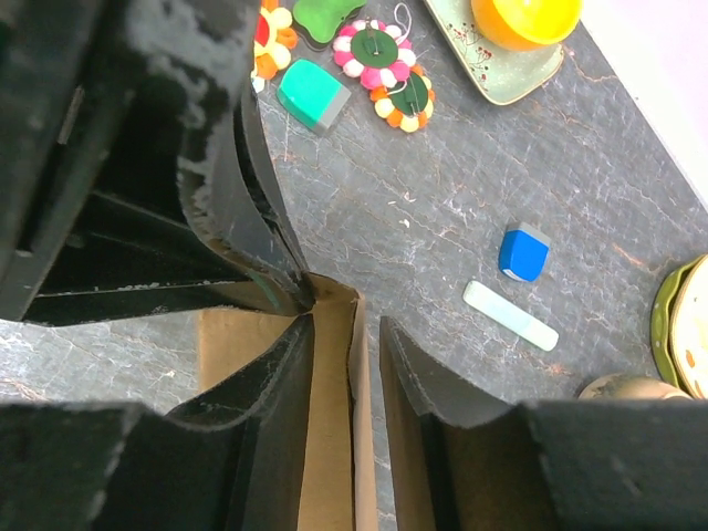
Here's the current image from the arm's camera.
Under 7.6 centimetres from my fingertips to the plain brown corrugated cardboard box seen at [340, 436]? Yes.
